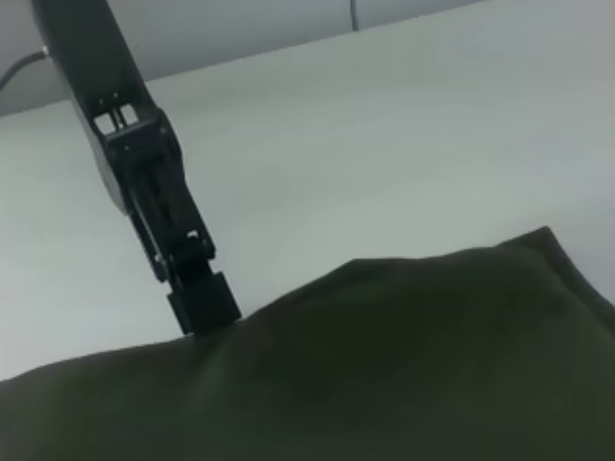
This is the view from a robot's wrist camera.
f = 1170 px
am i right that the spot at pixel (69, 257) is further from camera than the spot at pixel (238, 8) no
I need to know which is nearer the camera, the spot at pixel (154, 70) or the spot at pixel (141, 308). The spot at pixel (141, 308) is nearer the lens.
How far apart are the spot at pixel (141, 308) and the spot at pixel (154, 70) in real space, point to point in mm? It comes to 342 millimeters.
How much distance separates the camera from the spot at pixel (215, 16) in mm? Estimated at 816 millimeters.
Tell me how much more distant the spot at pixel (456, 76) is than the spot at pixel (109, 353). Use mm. 237 millimeters more distance.
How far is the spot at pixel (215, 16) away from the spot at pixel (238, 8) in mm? roughly 17 millimeters
